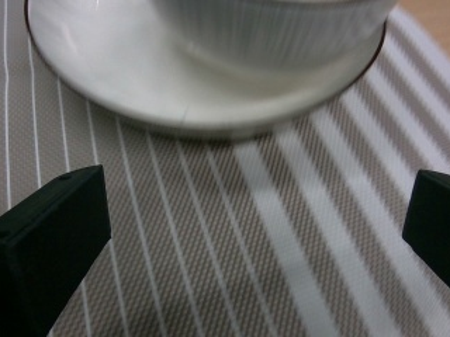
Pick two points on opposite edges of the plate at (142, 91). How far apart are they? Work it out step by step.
Physical size ≈ 13.7 cm
Edge pixels: (41, 55), (346, 88)
Size in pixels = sqrt((346 - 41)^2 + (88 - 55)^2) = 307 px
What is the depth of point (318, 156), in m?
0.150
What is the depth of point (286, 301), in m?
0.118
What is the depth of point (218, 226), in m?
0.130
